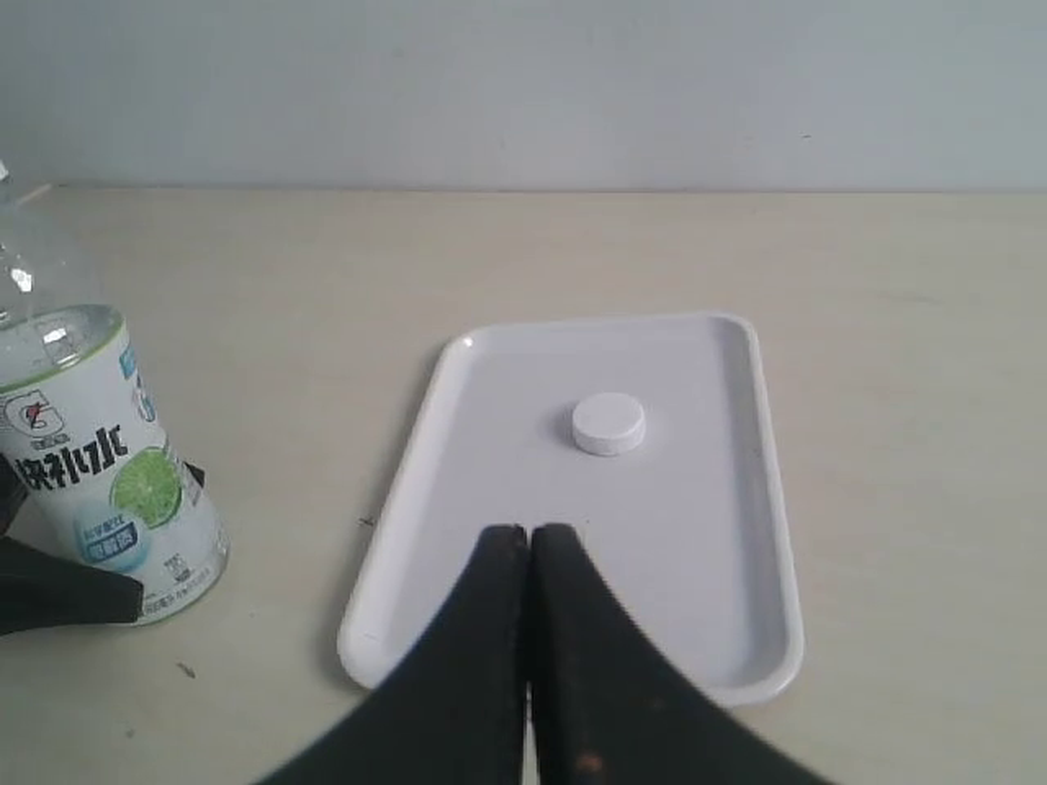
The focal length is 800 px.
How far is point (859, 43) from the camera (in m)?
0.552
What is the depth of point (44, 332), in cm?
31.5
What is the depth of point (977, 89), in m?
0.545
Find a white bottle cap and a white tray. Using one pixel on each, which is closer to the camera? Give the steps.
White bottle cap: at (609, 424), depth ≈ 43.3 cm
White tray: at (678, 515), depth ≈ 39.1 cm
Compare the depths: 39.1 < 43.3
Answer: white tray
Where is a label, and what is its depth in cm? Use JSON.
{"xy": [85, 442], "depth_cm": 33.8}
